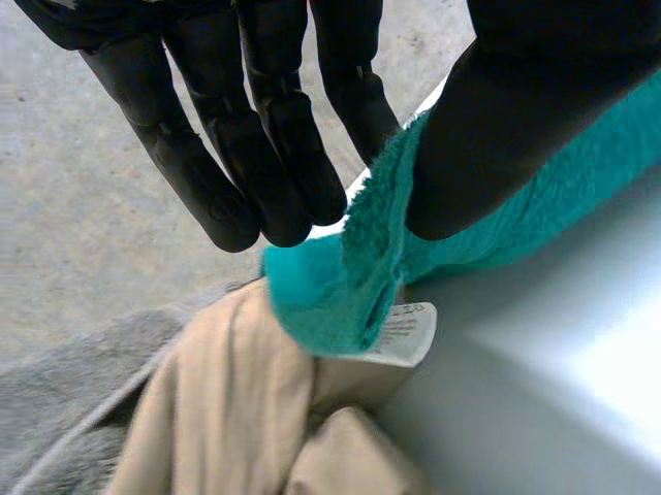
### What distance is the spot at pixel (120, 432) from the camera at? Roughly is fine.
0.16 m

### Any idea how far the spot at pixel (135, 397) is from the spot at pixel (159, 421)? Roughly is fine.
0.02 m

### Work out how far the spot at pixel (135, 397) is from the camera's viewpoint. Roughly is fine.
0.17 m

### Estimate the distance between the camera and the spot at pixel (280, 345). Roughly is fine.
0.19 m

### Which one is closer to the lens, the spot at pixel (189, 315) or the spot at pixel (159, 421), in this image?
The spot at pixel (159, 421)

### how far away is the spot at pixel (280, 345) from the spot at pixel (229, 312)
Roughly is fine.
0.03 m

